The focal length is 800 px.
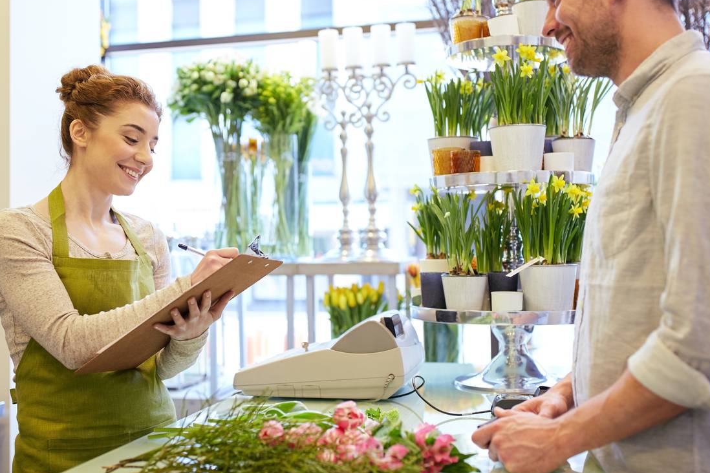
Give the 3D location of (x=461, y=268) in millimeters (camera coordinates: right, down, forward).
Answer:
(282, 85, 2143)

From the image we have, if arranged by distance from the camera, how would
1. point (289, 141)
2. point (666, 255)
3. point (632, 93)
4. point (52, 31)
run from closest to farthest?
point (666, 255) < point (632, 93) < point (52, 31) < point (289, 141)

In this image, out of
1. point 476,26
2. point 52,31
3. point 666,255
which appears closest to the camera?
point 666,255

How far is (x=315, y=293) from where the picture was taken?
4.16 metres

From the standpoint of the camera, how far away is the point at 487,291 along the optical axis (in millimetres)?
2130

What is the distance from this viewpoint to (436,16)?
3.59 metres

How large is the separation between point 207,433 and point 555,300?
3.61ft

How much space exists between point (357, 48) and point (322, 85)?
0.78 ft

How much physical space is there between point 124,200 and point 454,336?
6.89 feet

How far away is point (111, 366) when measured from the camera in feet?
5.39

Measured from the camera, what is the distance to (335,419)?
1.33m

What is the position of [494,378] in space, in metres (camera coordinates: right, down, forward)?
(0.39, 0.40, 2.28)

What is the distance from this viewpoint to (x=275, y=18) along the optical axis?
4.44 metres

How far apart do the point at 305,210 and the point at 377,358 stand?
208cm

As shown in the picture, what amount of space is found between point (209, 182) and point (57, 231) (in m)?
2.81

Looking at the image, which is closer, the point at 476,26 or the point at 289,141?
the point at 476,26

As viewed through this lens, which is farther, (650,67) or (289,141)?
(289,141)

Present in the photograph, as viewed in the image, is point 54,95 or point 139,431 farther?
point 54,95

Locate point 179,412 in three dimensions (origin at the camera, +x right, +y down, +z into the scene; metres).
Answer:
(-0.84, 0.84, 3.83)

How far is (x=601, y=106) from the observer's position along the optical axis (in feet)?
13.1

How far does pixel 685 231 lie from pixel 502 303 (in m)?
0.99

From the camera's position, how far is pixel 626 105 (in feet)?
4.53

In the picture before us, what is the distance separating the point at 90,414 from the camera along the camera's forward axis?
5.75 feet
